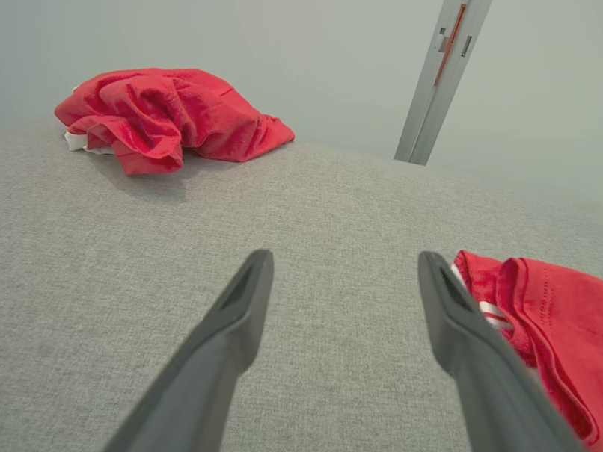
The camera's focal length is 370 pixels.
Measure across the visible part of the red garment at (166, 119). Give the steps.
Physical span ≈ 16.9 cm
Opposite edges: (68, 127), (258, 112)
Span in pixels = √((258 - 68)² + (127 - 112)²) = 191 px
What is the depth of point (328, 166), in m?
0.403
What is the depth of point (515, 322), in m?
0.226
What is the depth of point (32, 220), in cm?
25.5
